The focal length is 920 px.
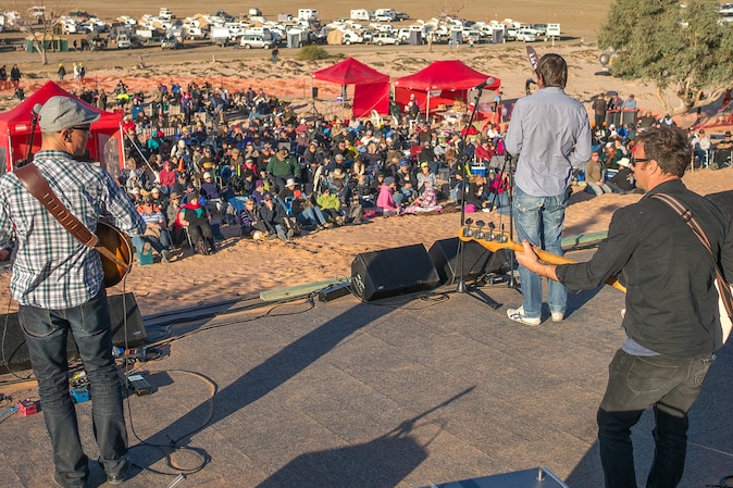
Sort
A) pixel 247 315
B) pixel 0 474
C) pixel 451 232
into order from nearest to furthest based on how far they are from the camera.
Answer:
pixel 0 474 < pixel 247 315 < pixel 451 232

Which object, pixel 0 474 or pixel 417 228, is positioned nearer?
pixel 0 474

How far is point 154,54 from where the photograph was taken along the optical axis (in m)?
45.2

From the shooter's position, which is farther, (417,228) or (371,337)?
(417,228)

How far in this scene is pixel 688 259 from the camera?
359 centimetres

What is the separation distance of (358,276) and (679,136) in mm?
4109

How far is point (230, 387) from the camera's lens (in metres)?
5.69

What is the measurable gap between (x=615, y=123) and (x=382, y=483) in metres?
24.2

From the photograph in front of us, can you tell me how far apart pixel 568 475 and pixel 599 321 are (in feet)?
8.55

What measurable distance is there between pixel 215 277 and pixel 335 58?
107 ft

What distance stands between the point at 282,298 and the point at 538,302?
2.16 meters

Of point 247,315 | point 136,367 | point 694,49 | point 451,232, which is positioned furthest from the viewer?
point 694,49

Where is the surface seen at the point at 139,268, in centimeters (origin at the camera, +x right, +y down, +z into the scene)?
(-312, 34, 1256)

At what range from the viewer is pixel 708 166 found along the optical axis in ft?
68.0

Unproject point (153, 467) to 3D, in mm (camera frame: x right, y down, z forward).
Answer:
(-1071, 1128, 4609)

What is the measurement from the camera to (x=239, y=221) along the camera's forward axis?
604 inches

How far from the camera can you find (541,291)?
6626 mm

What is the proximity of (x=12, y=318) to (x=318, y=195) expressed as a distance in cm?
1022

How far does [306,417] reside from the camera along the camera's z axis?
5.22 meters

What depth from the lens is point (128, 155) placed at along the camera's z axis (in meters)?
20.6

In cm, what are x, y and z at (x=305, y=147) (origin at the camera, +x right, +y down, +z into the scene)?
(-143, -224, 2127)

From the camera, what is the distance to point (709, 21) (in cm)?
2922
